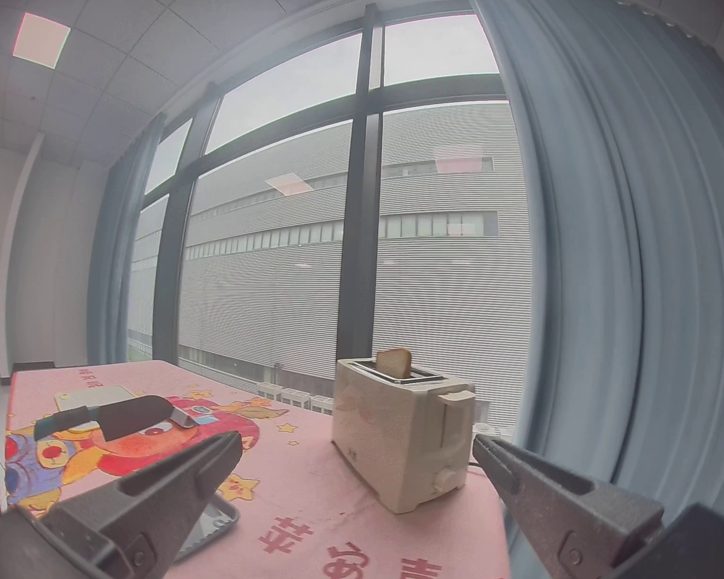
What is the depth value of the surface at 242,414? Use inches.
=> 18.7
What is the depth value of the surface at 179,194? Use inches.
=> 59.1
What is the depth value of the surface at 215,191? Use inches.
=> 56.9
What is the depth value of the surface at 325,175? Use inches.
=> 43.3
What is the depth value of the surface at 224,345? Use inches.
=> 48.6
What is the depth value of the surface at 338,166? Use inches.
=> 42.5
